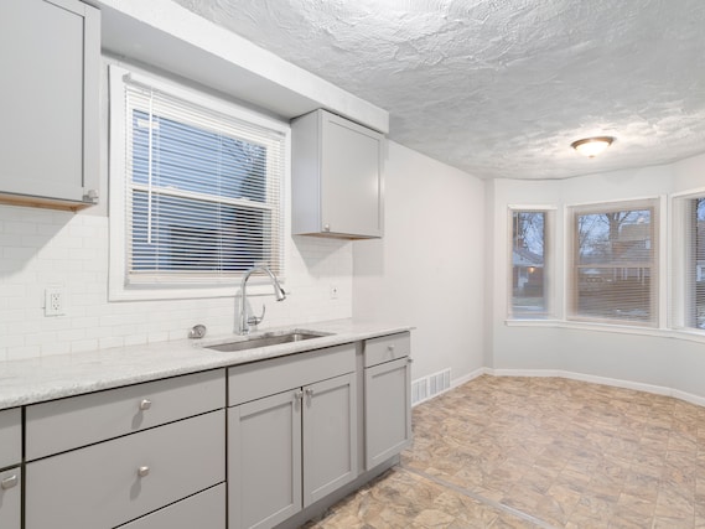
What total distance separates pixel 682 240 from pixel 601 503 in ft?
10.6

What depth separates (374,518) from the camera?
85.9 inches

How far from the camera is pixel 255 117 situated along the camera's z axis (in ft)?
8.60

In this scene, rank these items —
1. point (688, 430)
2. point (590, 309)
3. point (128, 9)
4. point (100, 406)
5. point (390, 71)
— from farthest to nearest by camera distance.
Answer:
point (590, 309)
point (688, 430)
point (390, 71)
point (128, 9)
point (100, 406)

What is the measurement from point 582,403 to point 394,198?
9.13 feet

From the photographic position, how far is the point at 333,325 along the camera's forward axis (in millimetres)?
2821

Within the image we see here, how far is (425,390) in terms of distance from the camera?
4.02m

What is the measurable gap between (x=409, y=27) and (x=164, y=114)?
136 cm

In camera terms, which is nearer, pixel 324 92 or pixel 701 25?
pixel 701 25

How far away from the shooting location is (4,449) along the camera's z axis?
48.9 inches

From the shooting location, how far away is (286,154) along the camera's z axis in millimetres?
2789

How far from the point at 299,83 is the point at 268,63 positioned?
219 millimetres

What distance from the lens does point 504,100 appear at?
2794 mm

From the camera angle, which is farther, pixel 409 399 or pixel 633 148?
pixel 633 148

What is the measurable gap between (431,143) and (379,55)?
5.13 ft

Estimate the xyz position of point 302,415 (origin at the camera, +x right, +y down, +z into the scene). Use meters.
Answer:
(-0.25, 0.77, 2.07)

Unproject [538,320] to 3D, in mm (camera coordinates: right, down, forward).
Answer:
(2348, 702, 4990)

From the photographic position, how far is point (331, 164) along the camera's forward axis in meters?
2.67

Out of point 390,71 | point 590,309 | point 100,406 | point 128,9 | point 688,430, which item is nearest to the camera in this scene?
point 100,406

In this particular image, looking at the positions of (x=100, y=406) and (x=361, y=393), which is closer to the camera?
(x=100, y=406)

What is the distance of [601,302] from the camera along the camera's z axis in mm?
4712

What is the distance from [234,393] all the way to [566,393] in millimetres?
3857

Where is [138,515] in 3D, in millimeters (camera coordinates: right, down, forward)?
(-782, 920, 1512)
